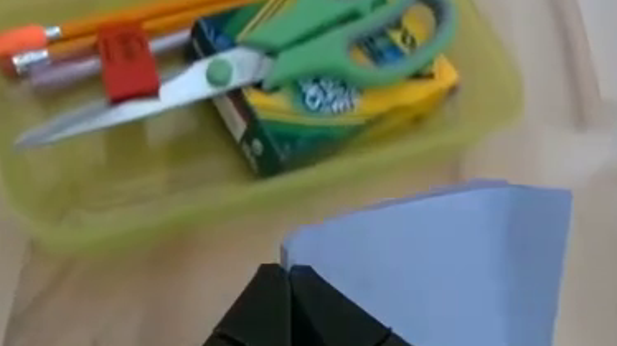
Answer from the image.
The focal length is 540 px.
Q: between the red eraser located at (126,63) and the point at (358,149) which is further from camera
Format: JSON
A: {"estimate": "point at (358,149)"}
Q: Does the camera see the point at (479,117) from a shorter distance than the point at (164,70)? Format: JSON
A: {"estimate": false}
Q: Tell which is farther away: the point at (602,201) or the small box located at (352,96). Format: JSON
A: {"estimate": "point at (602,201)"}
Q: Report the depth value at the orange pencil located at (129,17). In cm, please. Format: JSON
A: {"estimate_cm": 23.0}
